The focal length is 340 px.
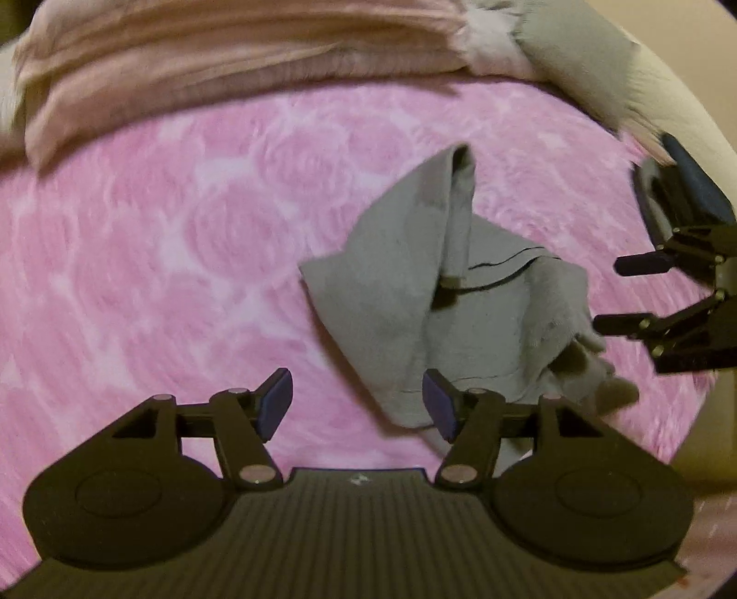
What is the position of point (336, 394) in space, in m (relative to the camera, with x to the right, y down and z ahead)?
(-0.026, 0.092, 0.330)

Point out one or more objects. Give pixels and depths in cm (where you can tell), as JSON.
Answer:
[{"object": "grey garment", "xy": [414, 295]}, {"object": "pink bedspread", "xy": [161, 258], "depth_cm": 35.4}]

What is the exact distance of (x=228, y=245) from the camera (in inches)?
14.81

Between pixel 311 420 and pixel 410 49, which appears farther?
pixel 410 49

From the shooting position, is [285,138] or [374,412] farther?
[285,138]

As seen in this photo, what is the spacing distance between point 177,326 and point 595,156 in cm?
91.4

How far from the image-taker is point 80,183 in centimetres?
36.3

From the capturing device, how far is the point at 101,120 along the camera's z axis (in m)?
0.350

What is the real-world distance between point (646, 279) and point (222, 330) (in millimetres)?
731

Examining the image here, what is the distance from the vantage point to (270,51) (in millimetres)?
398

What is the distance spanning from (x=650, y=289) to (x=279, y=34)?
787mm

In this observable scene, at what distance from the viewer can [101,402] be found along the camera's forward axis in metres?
0.274

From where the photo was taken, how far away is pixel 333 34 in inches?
16.34

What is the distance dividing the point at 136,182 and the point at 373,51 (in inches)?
16.71

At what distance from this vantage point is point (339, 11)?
14.65 inches

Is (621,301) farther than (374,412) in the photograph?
Yes

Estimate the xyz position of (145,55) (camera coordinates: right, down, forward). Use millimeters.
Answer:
(-296, -336, 309)

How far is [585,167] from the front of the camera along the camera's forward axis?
0.613 metres
